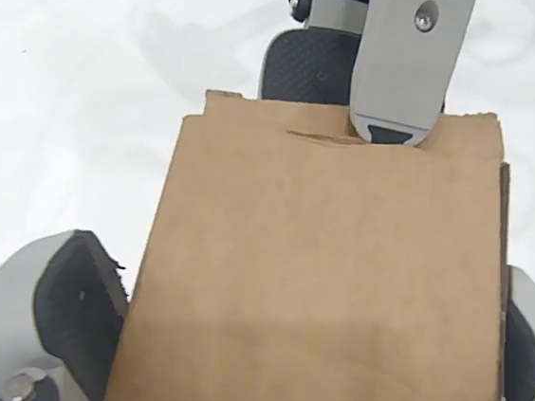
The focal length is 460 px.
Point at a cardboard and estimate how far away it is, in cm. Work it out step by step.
Position in the image: (317, 319)
Opposite edges: (136, 283), (503, 313)
Span in pixels = √((503 − 136)² + (313 − 283)²) = 368 px
Real span ≈ 8.3 cm
Depth = focal length × real span ÷ span in pixels = 460 × 8.3 ÷ 368 = 10.4 cm
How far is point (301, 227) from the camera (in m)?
0.11
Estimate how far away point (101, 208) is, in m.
0.20
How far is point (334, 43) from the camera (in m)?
0.14
